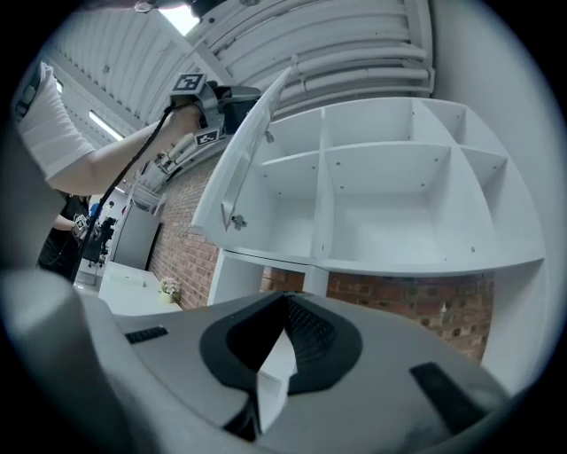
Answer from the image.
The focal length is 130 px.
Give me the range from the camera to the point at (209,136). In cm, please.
21.9 cm
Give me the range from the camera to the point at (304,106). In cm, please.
94.2 cm
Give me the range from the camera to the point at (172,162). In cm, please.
189.9 cm
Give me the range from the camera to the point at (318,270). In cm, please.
28.8 cm
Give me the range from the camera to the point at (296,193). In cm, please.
60.7 cm
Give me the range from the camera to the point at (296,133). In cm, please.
61.5 cm
